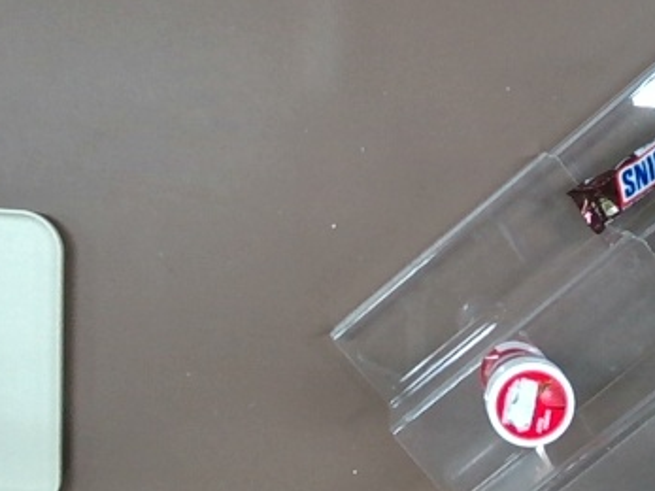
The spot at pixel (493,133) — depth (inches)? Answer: Approximately 23.1 inches
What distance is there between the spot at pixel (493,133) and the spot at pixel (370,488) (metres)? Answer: Approximately 0.309 metres
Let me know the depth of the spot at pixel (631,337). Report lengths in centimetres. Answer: Approximately 57.9 centimetres
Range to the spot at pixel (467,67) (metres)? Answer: Approximately 0.588 metres
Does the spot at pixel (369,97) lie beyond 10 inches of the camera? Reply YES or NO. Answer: YES
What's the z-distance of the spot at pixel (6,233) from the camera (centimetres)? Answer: Approximately 64.7 centimetres
